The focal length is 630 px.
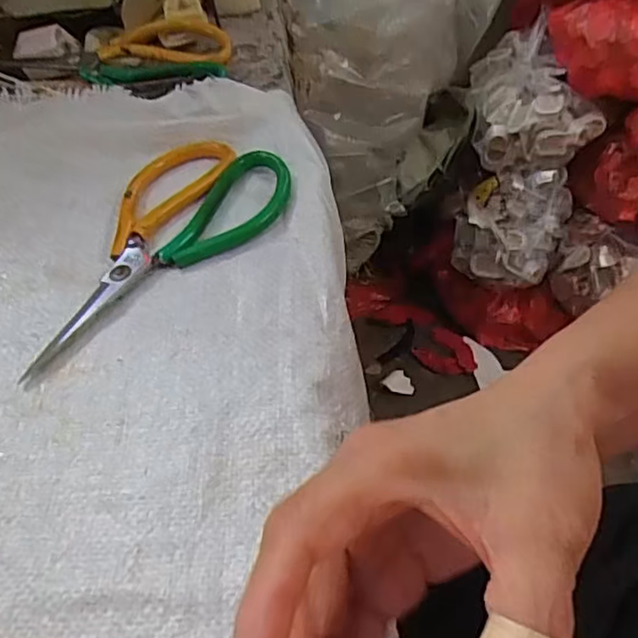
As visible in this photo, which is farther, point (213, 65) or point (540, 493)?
point (213, 65)

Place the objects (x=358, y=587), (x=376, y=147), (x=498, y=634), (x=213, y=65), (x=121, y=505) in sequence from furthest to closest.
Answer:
1. (x=376, y=147)
2. (x=213, y=65)
3. (x=121, y=505)
4. (x=358, y=587)
5. (x=498, y=634)

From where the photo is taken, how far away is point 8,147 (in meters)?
0.441

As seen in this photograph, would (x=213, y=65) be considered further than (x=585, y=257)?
No

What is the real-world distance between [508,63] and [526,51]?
0.108ft

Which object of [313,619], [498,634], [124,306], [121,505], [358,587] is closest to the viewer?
[498,634]

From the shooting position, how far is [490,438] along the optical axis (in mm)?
182

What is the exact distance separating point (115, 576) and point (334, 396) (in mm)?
122

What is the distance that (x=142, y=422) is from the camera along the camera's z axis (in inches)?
11.85

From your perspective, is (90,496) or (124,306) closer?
(90,496)

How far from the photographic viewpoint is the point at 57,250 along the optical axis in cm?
38.0

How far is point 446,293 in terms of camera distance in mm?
1187

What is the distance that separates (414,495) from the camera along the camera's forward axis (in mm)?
169

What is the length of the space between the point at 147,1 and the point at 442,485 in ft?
1.592

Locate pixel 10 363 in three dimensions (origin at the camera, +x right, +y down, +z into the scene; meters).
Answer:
(-0.162, 0.024, 0.331)

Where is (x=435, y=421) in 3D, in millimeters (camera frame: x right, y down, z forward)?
(35, 31, 189)

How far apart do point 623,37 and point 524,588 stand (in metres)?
1.014

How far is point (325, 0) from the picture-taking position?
901 mm

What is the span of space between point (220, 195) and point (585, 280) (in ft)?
2.766

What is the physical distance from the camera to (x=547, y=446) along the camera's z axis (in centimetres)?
18.2

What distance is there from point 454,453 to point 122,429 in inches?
7.09

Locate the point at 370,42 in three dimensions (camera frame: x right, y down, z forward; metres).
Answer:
(0.075, -0.403, 0.913)

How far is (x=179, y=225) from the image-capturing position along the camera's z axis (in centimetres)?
38.2
